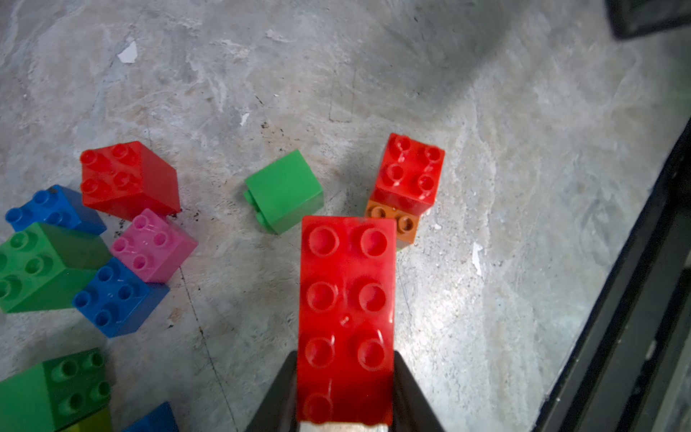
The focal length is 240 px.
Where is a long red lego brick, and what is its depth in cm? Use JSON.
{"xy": [346, 299], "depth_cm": 8.1}
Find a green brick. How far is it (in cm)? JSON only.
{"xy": [284, 191], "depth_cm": 14.6}
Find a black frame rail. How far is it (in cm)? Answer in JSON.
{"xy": [616, 318], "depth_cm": 17.3}
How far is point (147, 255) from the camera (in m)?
0.14
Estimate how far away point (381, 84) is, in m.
0.21
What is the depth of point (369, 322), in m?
0.08
